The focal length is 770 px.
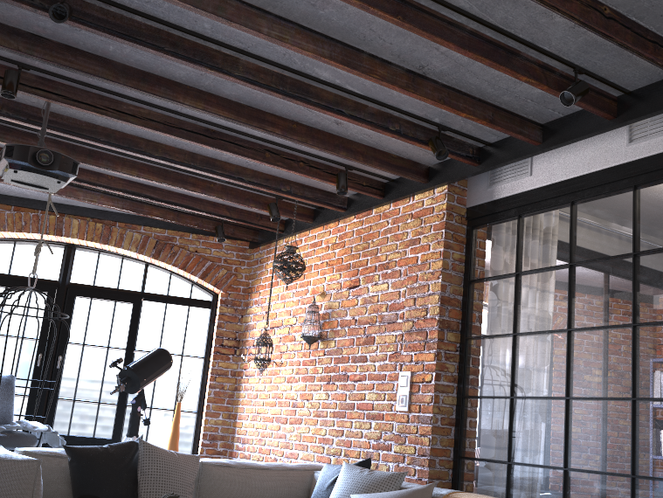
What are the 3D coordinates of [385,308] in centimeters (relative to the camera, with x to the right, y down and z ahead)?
(38, 42, 548)

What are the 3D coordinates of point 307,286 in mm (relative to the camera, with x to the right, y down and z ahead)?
(-205, 313, 6524)

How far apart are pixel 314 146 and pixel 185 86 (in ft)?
2.87

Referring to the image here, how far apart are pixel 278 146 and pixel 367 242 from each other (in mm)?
1127

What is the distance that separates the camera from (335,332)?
5.98m

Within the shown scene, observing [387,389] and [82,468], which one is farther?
[387,389]

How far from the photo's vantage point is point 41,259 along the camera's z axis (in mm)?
43269

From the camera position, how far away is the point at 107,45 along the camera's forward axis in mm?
4057

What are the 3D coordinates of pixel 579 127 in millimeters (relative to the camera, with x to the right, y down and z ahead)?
(1353, -660, 4186)

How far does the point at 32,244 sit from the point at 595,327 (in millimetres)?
5397

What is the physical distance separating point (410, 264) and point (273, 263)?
1.25m

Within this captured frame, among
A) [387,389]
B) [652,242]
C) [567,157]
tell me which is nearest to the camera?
[652,242]

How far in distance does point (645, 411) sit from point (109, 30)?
10.4 ft

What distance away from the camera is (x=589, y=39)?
138 inches

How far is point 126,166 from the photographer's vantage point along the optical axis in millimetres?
5771

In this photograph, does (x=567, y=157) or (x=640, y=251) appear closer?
(x=640, y=251)

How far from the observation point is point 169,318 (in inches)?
1752

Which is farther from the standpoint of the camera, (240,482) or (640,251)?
(240,482)

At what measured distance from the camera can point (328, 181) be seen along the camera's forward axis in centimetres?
546

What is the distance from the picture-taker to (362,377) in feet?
18.2

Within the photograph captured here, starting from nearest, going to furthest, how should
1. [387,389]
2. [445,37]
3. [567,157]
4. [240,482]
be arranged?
[445,37] → [567,157] → [240,482] → [387,389]

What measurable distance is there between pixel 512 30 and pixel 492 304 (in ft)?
6.31

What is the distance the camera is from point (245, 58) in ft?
13.2
